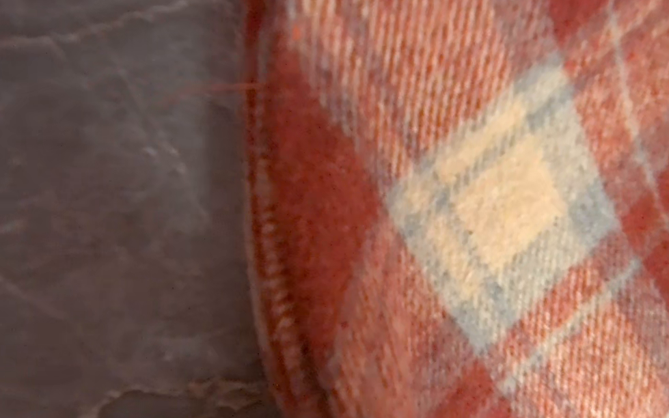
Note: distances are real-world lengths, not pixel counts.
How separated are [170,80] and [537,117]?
0.212ft

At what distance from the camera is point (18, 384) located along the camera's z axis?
2.94 inches

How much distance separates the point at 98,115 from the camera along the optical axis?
77 mm

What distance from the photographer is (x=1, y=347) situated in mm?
74

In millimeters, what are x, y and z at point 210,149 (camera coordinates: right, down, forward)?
(-21, -10, 84)

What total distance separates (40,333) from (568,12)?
0.099 m

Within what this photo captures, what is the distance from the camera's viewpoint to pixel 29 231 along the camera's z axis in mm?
74

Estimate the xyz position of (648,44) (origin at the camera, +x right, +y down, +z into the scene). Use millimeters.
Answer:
(60, -29, 83)

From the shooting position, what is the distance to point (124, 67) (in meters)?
0.078

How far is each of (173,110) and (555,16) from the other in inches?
2.62

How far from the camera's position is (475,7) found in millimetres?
74

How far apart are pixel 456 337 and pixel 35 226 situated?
0.074 metres

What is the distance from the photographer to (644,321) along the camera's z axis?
100mm

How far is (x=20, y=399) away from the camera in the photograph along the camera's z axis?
0.245 feet

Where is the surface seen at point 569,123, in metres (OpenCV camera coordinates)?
(0.045, -0.015, 0.085)

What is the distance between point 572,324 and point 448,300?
1.24 inches

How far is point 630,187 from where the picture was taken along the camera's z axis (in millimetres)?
92

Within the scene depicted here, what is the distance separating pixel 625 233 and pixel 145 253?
3.78 inches
